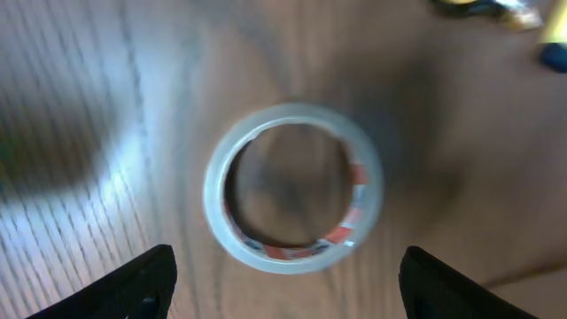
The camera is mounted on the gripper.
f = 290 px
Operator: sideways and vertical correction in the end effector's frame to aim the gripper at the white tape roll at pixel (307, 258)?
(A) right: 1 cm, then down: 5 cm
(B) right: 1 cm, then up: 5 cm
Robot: (A) right: 1 cm, then down: 5 cm
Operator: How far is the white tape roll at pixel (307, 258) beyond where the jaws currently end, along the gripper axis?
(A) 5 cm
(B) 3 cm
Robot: (A) 5 cm
